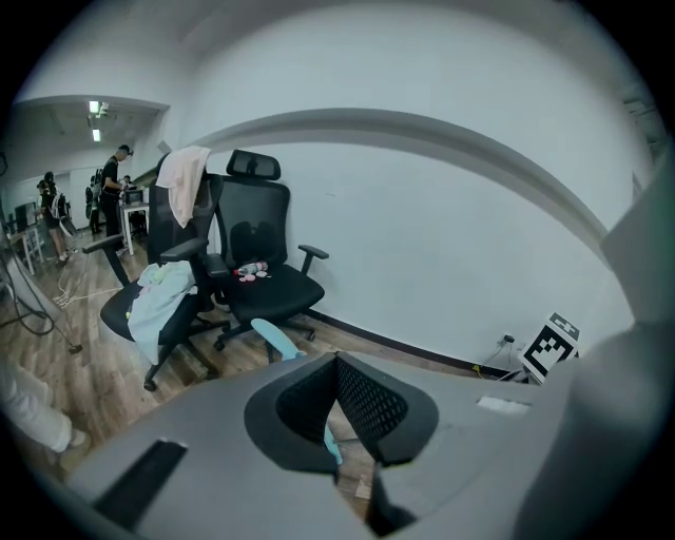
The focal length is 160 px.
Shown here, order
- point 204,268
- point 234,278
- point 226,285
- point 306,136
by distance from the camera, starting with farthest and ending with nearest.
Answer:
point 306,136 > point 234,278 > point 226,285 > point 204,268

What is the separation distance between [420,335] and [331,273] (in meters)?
0.824

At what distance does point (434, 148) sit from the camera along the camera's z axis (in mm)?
700

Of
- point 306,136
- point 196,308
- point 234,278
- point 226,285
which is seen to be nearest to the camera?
point 196,308

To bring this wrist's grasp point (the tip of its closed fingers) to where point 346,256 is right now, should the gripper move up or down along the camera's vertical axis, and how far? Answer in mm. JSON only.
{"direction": "up", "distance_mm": 151}

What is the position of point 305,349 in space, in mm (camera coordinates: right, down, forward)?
(-220, 542, 1022)

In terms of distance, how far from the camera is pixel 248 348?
91.0 cm

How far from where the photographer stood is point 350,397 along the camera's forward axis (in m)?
0.084

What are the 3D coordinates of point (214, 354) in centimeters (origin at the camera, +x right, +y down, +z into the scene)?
(-76.3, 52.3, 78.1)

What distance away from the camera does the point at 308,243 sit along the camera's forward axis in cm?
115.8

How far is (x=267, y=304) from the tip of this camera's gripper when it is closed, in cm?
71.4

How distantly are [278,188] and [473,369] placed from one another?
2128 mm

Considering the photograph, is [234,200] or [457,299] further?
[457,299]

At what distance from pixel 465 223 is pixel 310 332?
1.240 meters

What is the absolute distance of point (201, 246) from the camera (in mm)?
521

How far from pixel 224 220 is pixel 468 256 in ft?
4.824

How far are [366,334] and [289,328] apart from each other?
60.1 centimetres

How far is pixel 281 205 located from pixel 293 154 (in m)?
0.388

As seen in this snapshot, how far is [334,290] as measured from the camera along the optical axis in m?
1.207

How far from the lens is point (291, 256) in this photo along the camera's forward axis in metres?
1.246

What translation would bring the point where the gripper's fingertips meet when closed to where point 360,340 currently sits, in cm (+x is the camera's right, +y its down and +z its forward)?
(17.4, 50.0, 109.9)

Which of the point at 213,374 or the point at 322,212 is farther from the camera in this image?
the point at 322,212

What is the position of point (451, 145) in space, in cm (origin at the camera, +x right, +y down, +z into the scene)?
(65.7, -72.5, 65.6)

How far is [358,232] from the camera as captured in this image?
3.321 ft

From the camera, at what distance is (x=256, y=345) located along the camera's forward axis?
0.952 m

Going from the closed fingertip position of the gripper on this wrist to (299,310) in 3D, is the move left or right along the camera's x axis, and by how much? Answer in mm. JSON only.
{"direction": "left", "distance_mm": 207}
